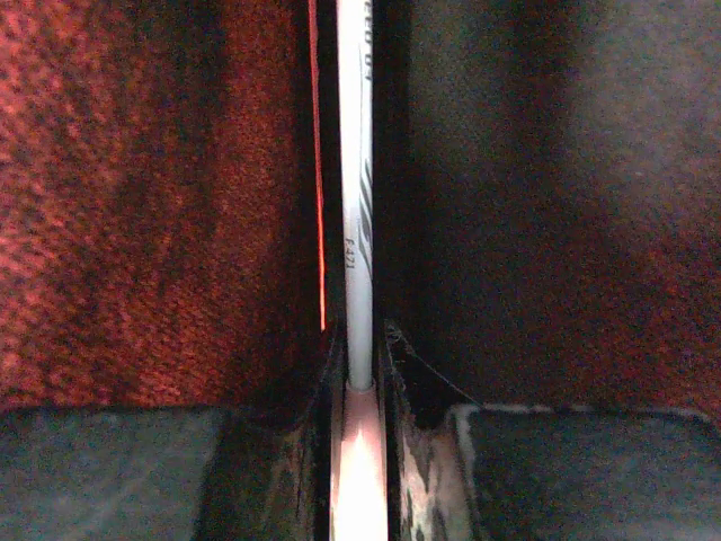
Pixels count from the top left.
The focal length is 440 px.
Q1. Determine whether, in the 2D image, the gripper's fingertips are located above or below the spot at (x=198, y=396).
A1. Above.

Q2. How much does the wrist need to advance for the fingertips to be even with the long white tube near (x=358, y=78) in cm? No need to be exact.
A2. 2 centimeters.

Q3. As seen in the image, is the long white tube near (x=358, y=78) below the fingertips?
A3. No.

